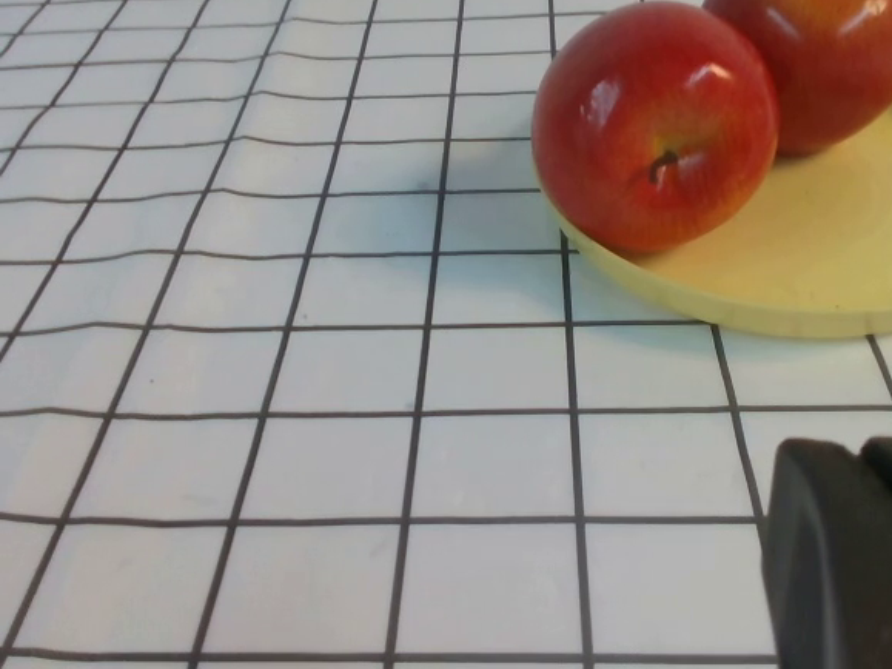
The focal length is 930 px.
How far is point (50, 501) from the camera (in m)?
0.27
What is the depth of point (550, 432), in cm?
28.1
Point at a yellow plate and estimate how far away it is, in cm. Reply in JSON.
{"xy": [860, 236], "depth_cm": 33.8}
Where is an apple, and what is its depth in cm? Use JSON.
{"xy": [655, 121], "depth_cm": 28.9}
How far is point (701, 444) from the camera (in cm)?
27.4
